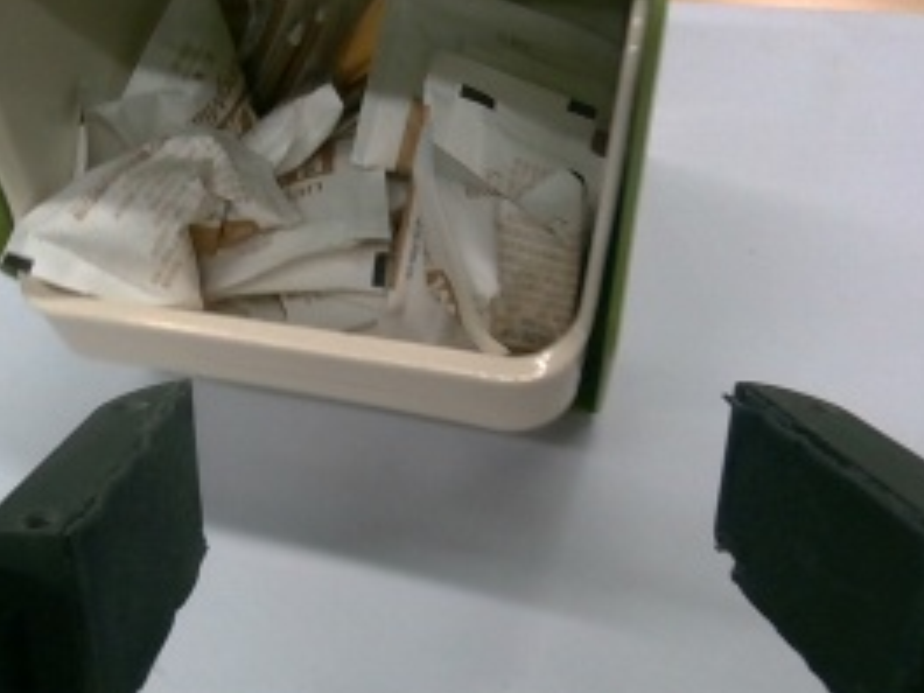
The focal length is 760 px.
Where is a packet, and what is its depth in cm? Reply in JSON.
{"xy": [103, 243], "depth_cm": 17.1}
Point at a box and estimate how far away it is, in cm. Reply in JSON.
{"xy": [15, 29], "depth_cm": 16.3}
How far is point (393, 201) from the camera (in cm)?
18.9
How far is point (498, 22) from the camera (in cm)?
18.7
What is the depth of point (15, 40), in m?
0.164
